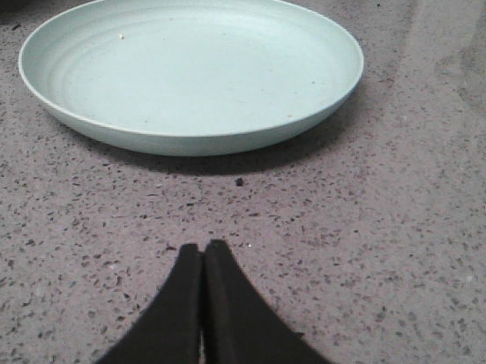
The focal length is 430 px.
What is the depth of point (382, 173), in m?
0.213
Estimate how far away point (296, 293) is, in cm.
15.8
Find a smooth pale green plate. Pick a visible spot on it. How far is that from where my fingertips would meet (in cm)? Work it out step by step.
Where the fingertips would meet: pixel (209, 274), depth ≈ 11.7 cm
Smooth pale green plate: pixel (190, 70), depth ≈ 28.6 cm
Forward = object depth − fingertip depth = 28.6 − 11.7 = 16.9 cm
Right of the fingertips ≈ -1.1 cm
Down from the fingertips ≈ -8.9 cm
Distance = √(forward² + right² + down²) = √(16.9² + (-1.1)² + (-8.9)²) = 19.1 cm
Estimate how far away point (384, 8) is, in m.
0.402
